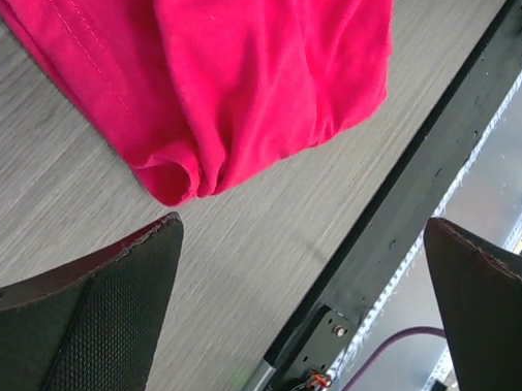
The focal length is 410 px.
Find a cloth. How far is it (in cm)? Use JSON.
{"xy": [216, 46], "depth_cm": 17.0}
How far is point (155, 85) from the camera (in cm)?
18.2
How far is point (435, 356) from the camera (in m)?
0.70
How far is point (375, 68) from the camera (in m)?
0.24
